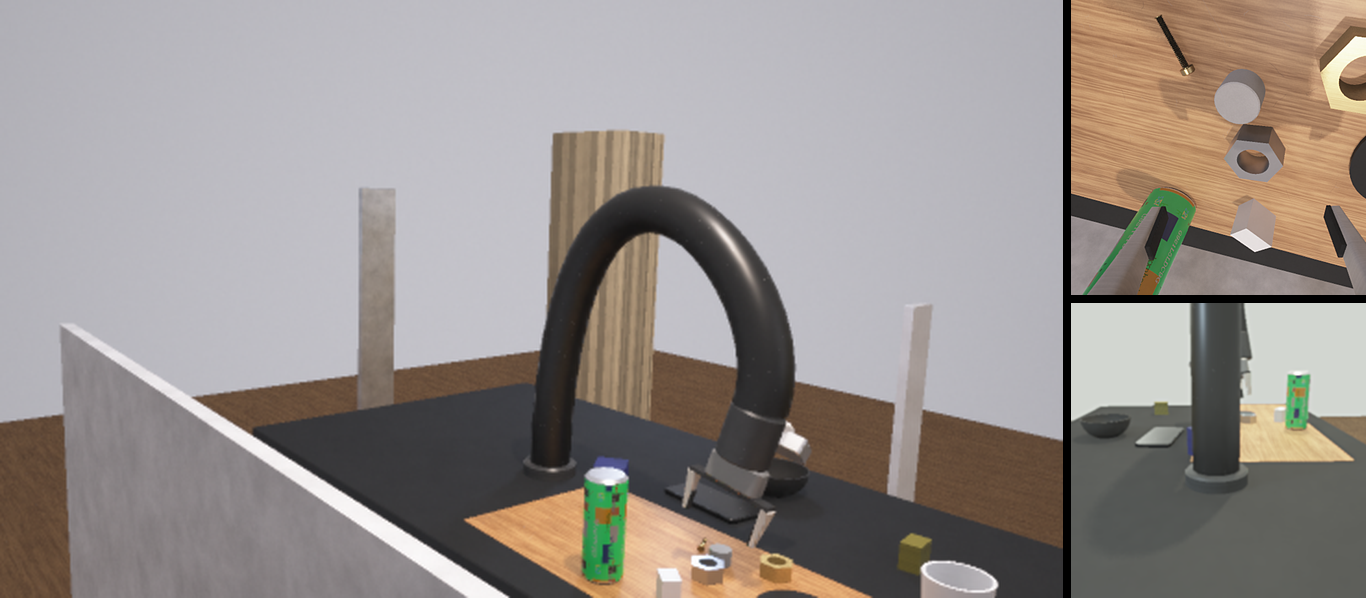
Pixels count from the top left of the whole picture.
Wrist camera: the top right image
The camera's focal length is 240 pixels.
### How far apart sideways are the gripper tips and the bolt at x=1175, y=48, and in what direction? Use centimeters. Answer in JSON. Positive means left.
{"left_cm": 4.2}

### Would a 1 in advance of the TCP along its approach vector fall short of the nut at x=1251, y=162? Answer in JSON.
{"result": true}

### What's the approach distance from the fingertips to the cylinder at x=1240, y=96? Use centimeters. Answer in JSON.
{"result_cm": 4.1}

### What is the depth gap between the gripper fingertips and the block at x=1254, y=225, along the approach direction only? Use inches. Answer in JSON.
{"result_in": 2.0}

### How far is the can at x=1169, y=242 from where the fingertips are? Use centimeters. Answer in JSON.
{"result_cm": 11.7}

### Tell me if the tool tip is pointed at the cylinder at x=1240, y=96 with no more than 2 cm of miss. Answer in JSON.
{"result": false}

